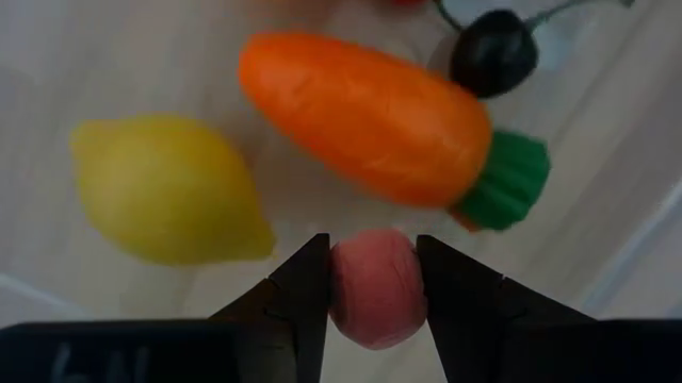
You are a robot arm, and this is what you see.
<question>I'd like to know the distance between the yellow lemon located at (165, 189) and the dark berry located at (492, 53). Answer in a sentence.</question>
<answer>Measured in 3D, the distance from the yellow lemon to the dark berry is 9.1 cm.</answer>
<question>Planning a pinch grasp on the pink-red fruit: how wide is it? Answer in a sentence.</question>
<answer>Width-wise, the pink-red fruit comes in at 2.4 cm.</answer>
<question>Distance, the orange carrot located at (368, 118) to the pink-red fruit located at (373, 289)? Answer in a sentence.</question>
<answer>The straight-line distance between the orange carrot and the pink-red fruit is 4.3 cm.</answer>
